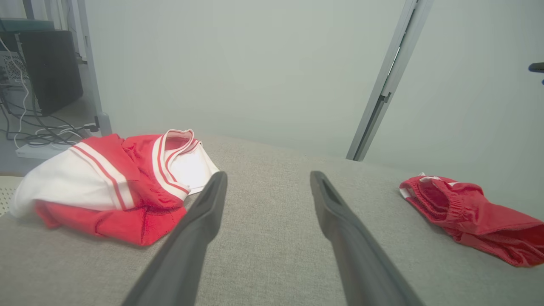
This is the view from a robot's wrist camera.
The distance between the lens and the spot at (484, 177) is 76 cm.
Of the spot at (162, 161) and the spot at (171, 12), the more distant from the viewpoint is the spot at (171, 12).
The depth of the spot at (208, 16) is 61 cm.
Along the depth axis, the spot at (326, 97) lies beyond the spot at (91, 235) by 48 cm.
The vector from the spot at (208, 16) to the spot at (484, 177) has a length of 112 cm.
The depth of the spot at (58, 234) is 20 cm.
The distance from the spot at (162, 161) to the spot at (171, 12) is 55 cm.
